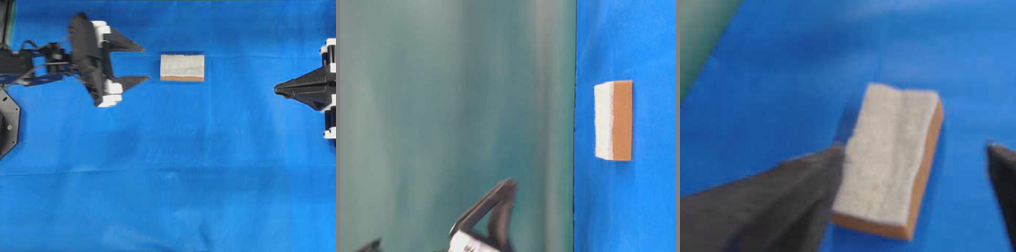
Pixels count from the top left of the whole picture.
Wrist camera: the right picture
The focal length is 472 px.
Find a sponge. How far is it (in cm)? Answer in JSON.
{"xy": [889, 157], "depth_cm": 28.3}
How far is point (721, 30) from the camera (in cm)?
41.8
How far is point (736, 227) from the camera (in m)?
0.09
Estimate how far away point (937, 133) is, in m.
0.33
